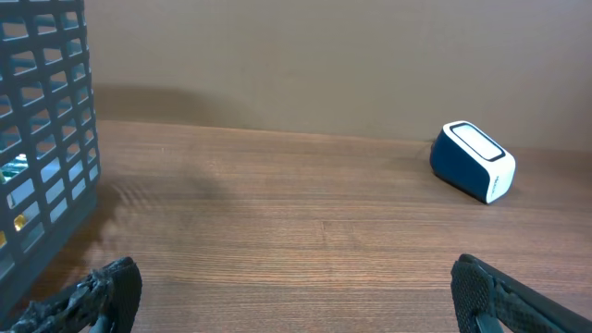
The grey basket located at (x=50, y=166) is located 28.2 cm from the end effector's fingertips.
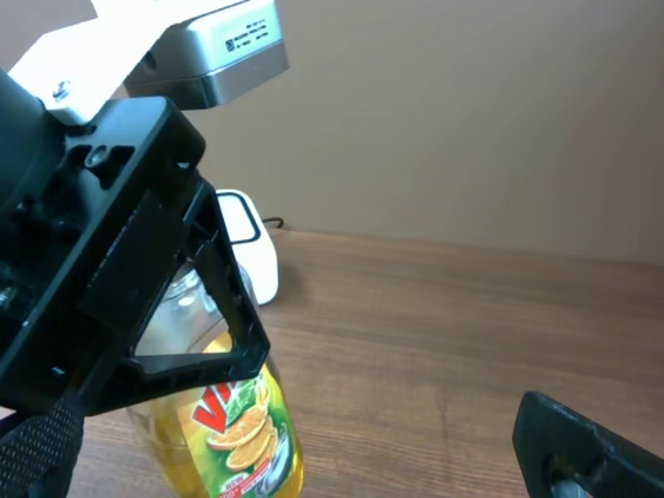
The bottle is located 8.6 cm from the end effector's fingertips.
